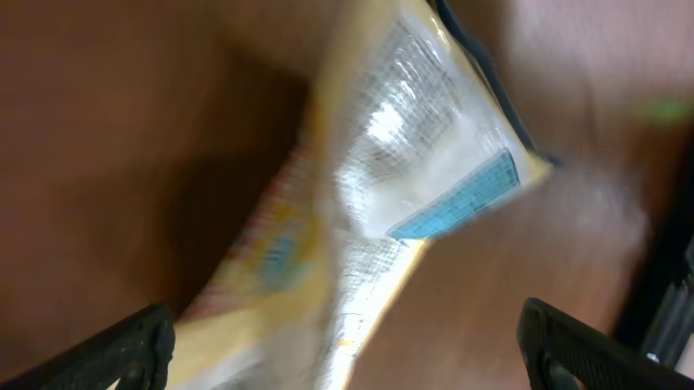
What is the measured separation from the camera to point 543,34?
0.210 meters

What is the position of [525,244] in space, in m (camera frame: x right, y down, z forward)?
(0.118, 0.032, 0.234)

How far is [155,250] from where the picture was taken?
160mm

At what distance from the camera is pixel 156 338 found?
8.8 cm

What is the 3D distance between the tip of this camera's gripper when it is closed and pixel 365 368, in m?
0.135

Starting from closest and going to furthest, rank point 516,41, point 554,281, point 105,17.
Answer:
point 105,17 < point 516,41 < point 554,281

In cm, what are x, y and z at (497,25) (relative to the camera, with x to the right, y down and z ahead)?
(8.4, -9.7, 19.8)

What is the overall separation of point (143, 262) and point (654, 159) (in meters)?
0.346

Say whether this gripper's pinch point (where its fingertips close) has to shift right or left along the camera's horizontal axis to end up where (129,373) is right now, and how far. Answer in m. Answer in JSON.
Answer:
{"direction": "left", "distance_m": 0.049}

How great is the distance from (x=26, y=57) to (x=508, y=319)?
29.1 centimetres

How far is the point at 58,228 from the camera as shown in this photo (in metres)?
0.146

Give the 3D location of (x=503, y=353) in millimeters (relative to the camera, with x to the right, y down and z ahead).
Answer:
(109, 111, 246)

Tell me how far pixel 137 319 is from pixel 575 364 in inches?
3.80

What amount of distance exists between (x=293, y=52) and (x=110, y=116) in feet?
0.273

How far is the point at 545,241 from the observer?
24.0 centimetres

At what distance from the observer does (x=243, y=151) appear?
165 millimetres

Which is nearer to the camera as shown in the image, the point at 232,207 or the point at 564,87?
the point at 232,207

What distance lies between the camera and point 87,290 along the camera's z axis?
0.505 ft

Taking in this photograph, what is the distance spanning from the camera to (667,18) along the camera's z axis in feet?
0.790

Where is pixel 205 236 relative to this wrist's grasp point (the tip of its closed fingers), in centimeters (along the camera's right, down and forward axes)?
(-6.7, -1.4, 7.1)

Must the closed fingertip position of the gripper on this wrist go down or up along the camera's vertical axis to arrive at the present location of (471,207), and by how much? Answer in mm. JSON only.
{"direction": "up", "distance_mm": 29}

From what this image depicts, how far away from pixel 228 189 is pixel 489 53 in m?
0.161

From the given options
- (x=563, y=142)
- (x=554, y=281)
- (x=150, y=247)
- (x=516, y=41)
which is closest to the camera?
(x=150, y=247)

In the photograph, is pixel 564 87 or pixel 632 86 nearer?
pixel 564 87

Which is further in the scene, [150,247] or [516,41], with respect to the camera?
[516,41]

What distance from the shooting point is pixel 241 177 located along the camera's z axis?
0.166 m

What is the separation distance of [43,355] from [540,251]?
281 millimetres
